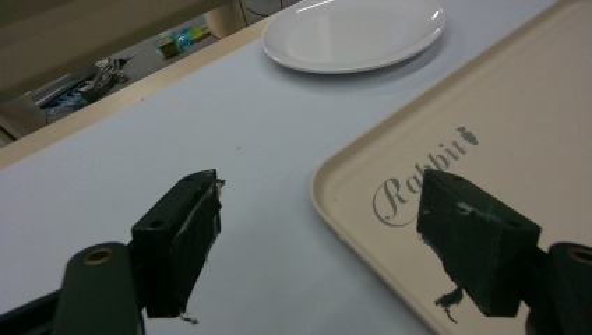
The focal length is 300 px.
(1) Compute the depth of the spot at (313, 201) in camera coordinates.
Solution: About 7.7 inches
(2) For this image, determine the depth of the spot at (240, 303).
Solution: About 6.7 inches
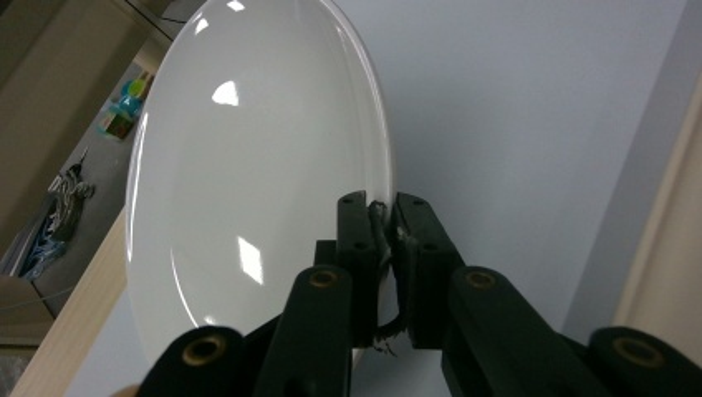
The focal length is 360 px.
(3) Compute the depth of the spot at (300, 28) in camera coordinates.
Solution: About 6.3 inches
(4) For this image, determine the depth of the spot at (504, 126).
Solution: About 6.4 inches
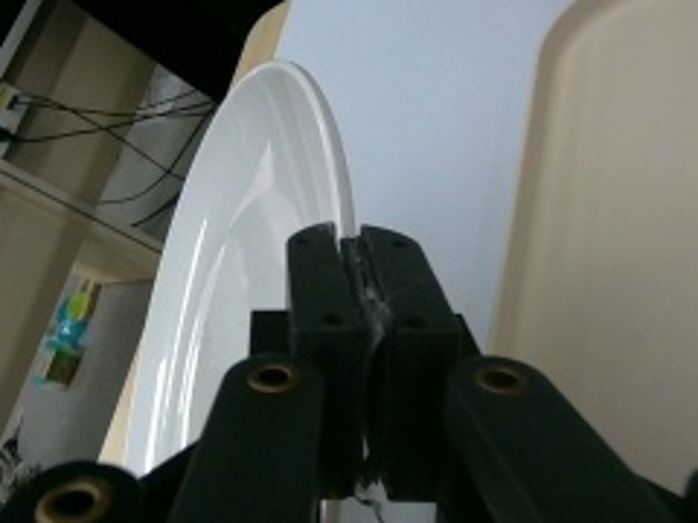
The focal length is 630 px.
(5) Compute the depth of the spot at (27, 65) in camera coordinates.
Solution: About 55.8 inches
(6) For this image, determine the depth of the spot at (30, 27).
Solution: About 55.9 inches
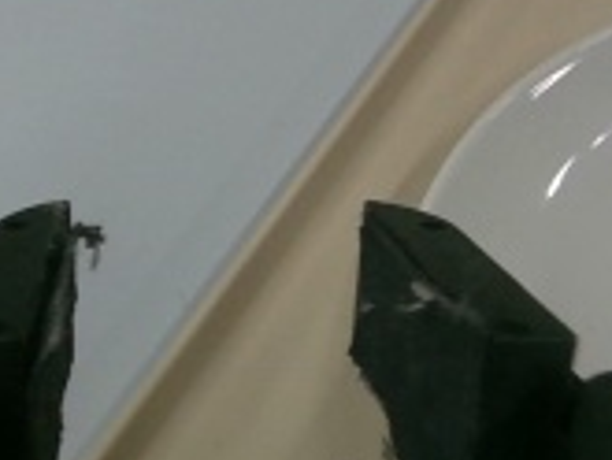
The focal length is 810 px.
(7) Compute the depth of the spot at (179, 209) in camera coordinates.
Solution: About 8.1 inches
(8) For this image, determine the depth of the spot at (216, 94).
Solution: About 8.9 inches
